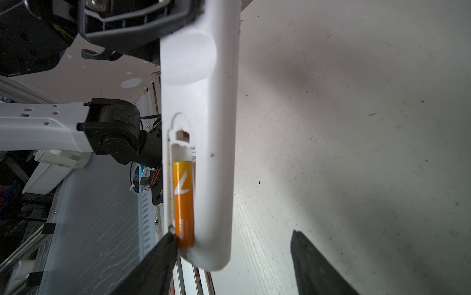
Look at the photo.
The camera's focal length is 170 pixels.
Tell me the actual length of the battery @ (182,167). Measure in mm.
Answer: 44mm
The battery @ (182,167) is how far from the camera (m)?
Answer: 0.087m
